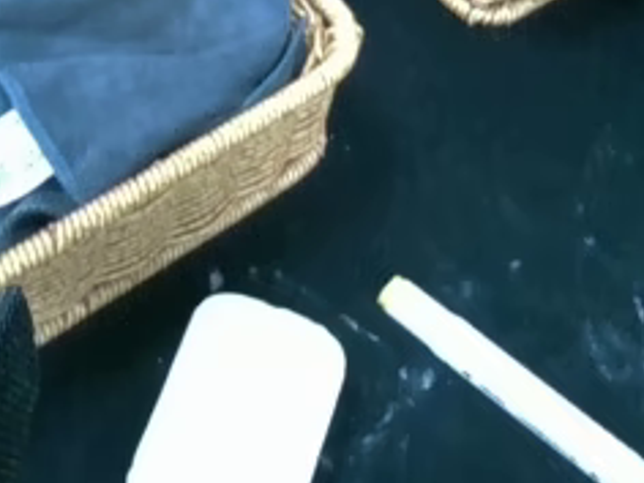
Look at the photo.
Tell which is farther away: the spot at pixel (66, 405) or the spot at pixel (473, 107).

spot at pixel (473, 107)

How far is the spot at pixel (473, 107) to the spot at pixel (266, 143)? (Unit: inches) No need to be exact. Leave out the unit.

5

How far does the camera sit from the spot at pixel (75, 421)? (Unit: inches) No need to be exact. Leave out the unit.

12

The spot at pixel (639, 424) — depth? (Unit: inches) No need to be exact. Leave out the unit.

14

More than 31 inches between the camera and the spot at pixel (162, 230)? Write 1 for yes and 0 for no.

0

